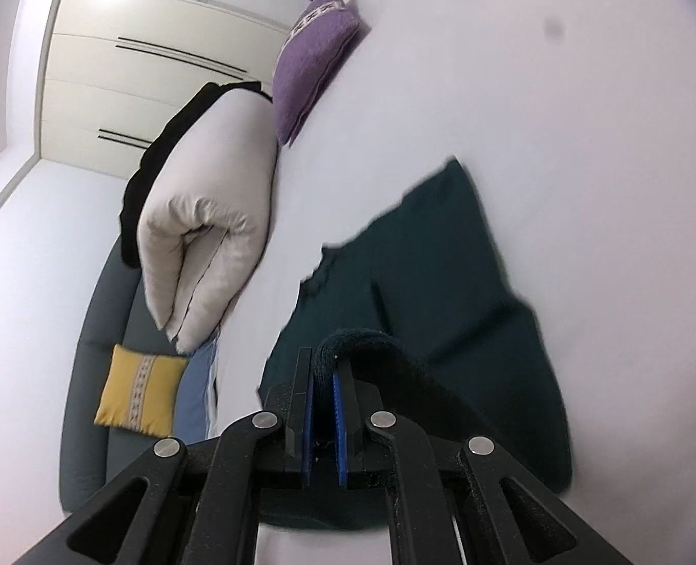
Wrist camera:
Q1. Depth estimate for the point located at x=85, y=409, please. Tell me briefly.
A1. Looks like 1.21 m.

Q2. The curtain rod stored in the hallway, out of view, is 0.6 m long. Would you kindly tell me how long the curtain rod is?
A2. It is 0.6 m long.

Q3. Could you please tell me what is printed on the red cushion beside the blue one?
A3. That cushion is yellow, with a patterned stripe.

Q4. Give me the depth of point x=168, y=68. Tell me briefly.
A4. I'd estimate 1.79 m.

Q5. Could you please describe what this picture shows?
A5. A black two-fingered gripper is holding part of a dark green garment that lies on a white surface, with cushions and a folded duvet in the background.

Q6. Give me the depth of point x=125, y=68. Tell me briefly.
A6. I'd estimate 1.66 m.

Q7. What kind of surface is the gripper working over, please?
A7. It is working over a pale, sheet-like surface that looks like a bed.

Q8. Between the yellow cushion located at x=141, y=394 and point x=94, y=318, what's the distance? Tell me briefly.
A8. Looks like 0.69 m.

